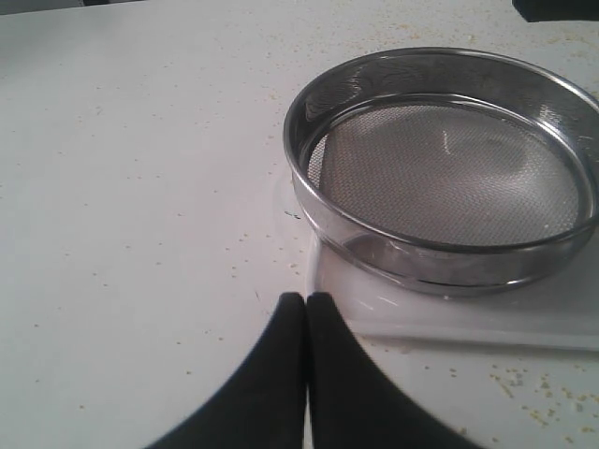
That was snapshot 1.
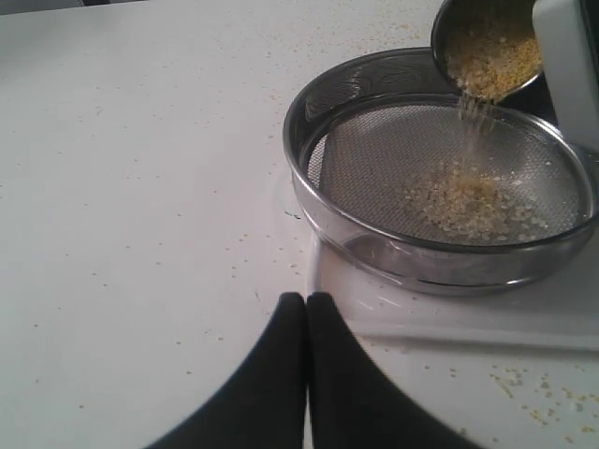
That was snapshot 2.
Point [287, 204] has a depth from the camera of 13.3 in.
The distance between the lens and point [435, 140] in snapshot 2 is 14.3 in.
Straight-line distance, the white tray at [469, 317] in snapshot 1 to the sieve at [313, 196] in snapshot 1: 4.3 in.
